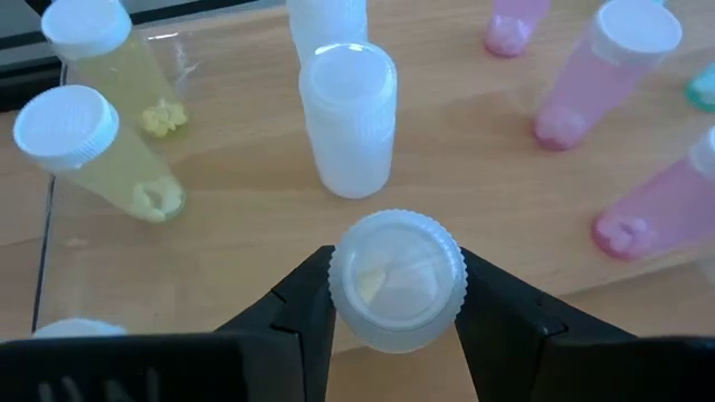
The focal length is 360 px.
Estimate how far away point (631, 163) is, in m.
0.167
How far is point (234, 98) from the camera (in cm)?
18.6
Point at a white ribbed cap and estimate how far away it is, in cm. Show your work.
Pixel: (65, 128)
Opposite edges: (34, 159), (99, 93)
Apparent size = sqrt((99 - 34)**2 + (159 - 93)**2) = 93 px
Actual size ~ 2.7 cm
Depth = focal length * actual size / apparent size = 360 * 2.7 / 93 = 10.5 cm
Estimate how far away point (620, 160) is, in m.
0.168
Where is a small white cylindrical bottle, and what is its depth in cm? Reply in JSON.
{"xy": [349, 73], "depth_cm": 11.4}
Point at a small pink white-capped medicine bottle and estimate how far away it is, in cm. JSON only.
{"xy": [512, 21], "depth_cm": 18.0}
